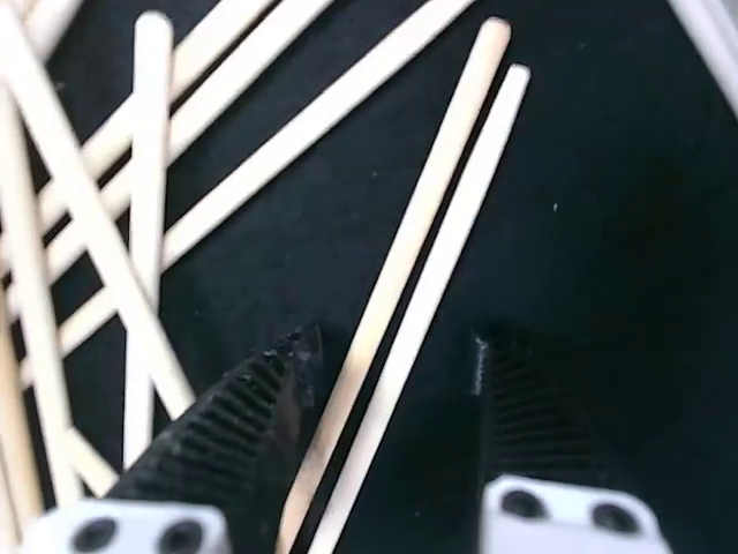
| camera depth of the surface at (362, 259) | 11.3cm |
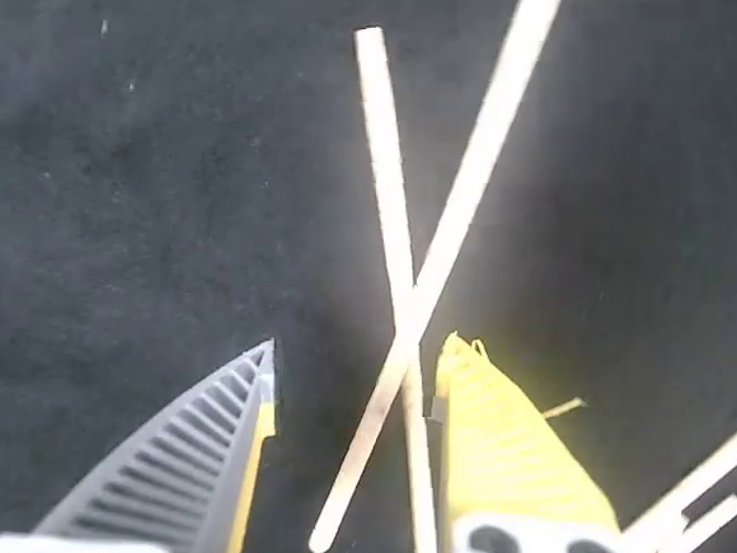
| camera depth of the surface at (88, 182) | 12.8cm |
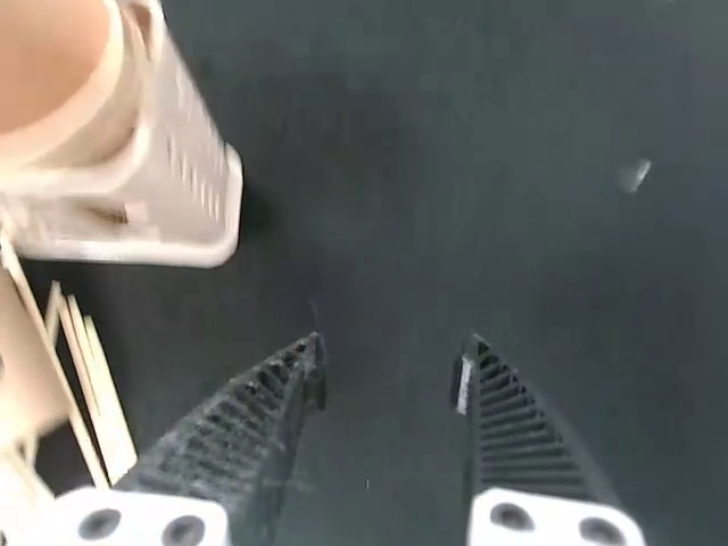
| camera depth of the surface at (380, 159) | 32.2cm |
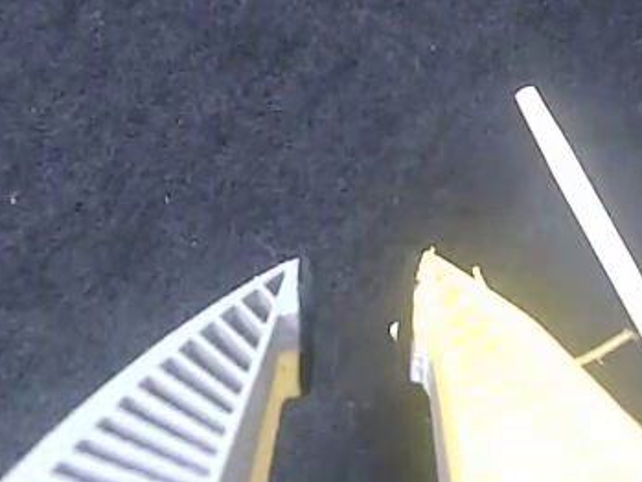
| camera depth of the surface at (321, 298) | 17.4cm |
